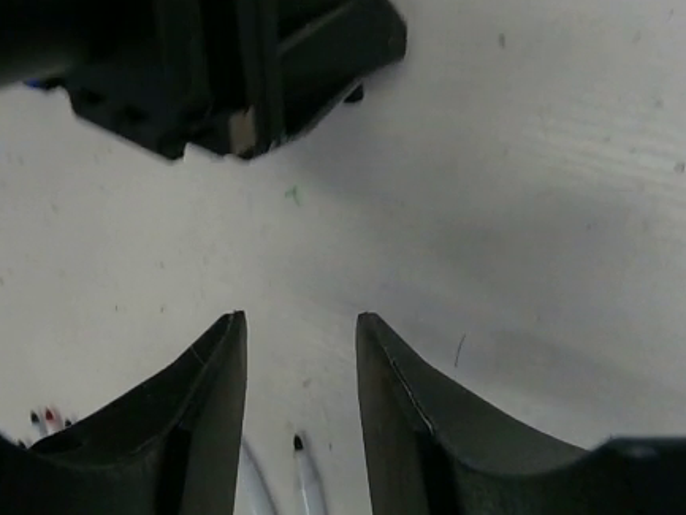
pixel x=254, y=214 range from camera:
24 cm
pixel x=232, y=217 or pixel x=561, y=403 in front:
pixel x=561, y=403
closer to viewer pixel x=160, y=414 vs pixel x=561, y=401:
pixel x=160, y=414
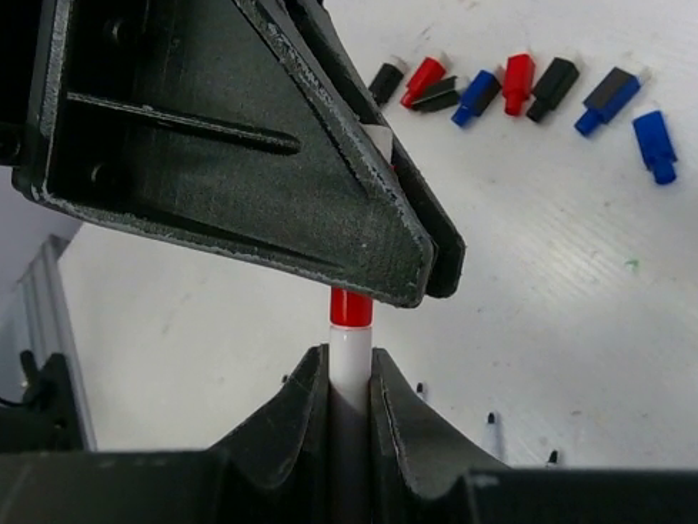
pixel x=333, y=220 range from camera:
10 cm
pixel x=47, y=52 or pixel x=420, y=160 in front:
pixel x=47, y=52
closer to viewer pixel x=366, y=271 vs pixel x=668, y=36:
pixel x=366, y=271
